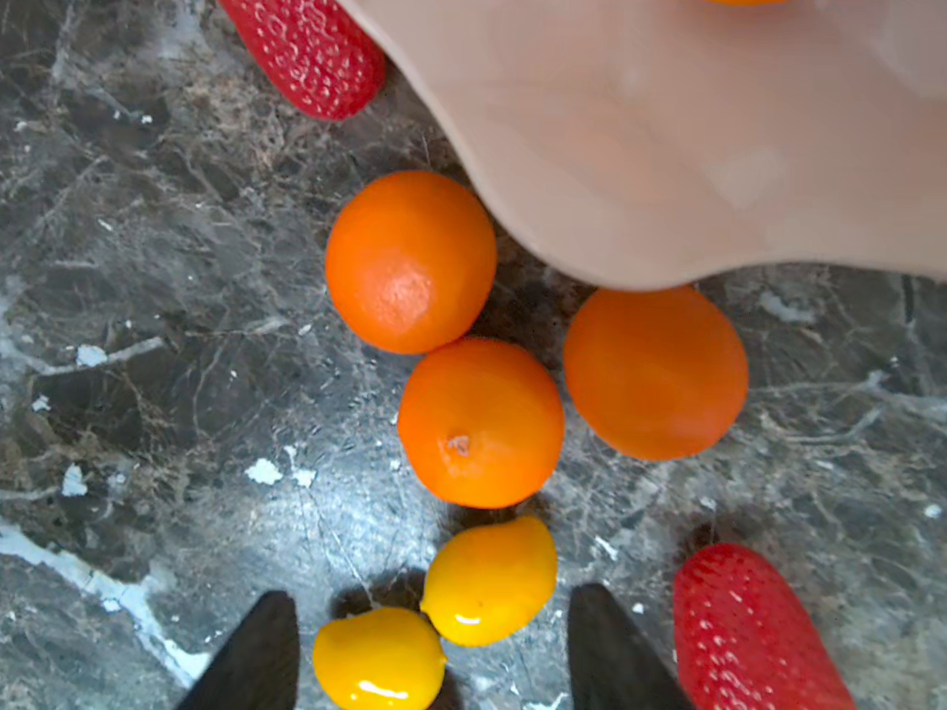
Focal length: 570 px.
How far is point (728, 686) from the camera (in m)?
0.14
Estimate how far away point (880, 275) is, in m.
0.15
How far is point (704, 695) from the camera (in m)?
0.15
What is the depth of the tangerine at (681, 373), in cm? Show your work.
Actual size: about 4.1 cm
Edges: (565, 377), (747, 371)
Apparent size = sqrt((747 - 565)^2 + (377 - 371)^2) = 182 px
Depth = focal length * actual size / apparent size = 570 * 4.1 / 182 = 12.8 cm
